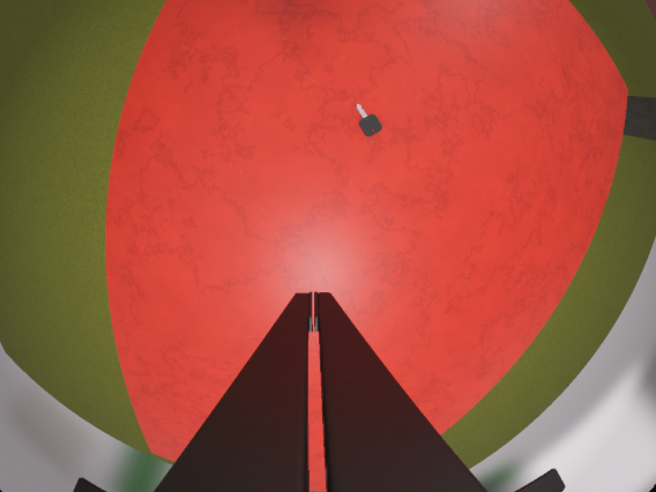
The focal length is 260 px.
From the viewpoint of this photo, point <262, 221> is 31.8 cm away.
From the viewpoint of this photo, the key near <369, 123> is 27.6 cm away.
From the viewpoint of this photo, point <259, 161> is 28.9 cm away.
